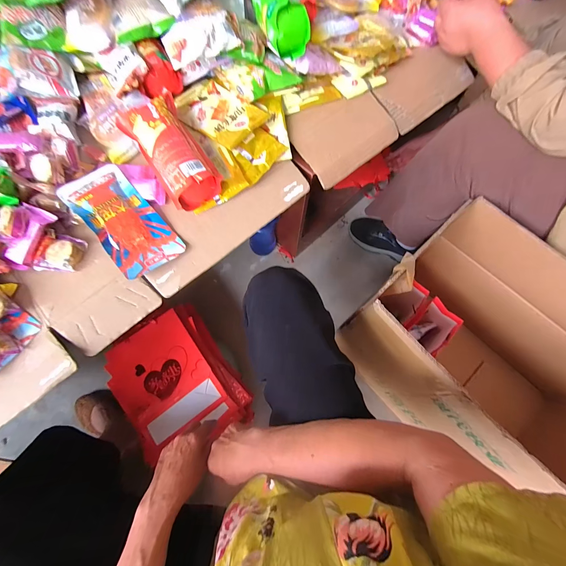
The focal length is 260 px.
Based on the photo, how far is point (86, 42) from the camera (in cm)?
47.7

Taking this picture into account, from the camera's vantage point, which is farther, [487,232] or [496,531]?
[487,232]

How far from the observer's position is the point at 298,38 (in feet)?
1.46

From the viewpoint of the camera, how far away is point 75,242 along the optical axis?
15.58 inches

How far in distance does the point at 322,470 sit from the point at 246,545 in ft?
0.38

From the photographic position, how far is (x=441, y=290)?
2.681ft

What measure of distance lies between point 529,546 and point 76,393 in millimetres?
1069

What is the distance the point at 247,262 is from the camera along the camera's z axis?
0.95 metres

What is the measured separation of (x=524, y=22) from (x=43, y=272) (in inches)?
48.58

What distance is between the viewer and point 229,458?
0.39 meters

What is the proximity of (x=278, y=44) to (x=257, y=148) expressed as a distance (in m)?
0.17

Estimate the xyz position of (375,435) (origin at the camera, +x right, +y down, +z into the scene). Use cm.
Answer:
(11.2, 18.4, 32.3)

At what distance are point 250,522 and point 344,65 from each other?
31.33 inches

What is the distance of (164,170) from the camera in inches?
15.50

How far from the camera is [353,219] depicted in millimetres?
988

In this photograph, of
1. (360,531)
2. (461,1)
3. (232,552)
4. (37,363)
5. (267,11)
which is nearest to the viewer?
(360,531)

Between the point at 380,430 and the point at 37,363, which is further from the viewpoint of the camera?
the point at 37,363

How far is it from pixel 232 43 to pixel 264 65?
63 millimetres

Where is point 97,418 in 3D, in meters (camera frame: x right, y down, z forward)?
(-0.504, 0.368, 0.716)

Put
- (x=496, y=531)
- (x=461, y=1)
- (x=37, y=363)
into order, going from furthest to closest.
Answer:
(x=461, y=1) > (x=37, y=363) > (x=496, y=531)

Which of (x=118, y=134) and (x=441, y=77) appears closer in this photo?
(x=118, y=134)

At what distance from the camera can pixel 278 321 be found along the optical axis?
40.8 centimetres

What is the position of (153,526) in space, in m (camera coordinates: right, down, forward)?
(-0.162, 0.303, 0.330)
